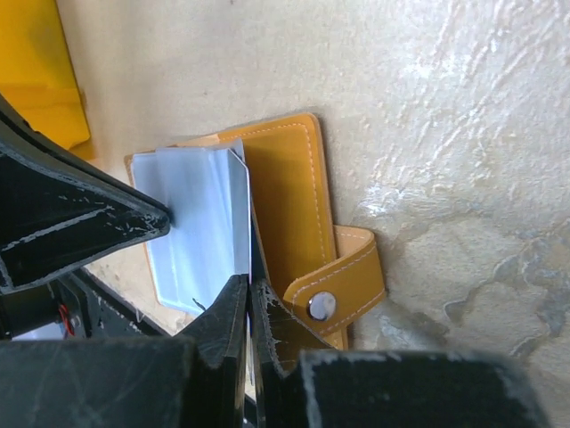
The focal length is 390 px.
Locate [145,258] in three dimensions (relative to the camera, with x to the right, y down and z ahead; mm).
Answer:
(-103, 32, 278)

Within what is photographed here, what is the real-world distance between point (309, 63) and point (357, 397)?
12.8 cm

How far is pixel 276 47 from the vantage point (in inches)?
5.79

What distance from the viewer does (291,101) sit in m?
0.149

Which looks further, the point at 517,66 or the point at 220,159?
the point at 220,159

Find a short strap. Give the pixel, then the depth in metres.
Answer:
(339, 276), 0.123 metres

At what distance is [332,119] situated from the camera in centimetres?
13.8

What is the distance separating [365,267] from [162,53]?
15.4cm

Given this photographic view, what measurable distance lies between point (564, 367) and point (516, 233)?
0.125 ft

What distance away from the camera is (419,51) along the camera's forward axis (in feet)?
0.370

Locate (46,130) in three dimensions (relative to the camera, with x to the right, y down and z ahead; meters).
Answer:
(-0.172, -0.060, 0.266)

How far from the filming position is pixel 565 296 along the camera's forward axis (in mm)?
103

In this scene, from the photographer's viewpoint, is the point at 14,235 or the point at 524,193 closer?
the point at 524,193

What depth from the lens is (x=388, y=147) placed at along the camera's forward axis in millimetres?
126

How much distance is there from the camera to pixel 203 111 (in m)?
0.188

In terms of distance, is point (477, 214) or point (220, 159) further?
point (220, 159)

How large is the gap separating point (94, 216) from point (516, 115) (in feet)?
0.568

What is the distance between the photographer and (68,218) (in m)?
0.175
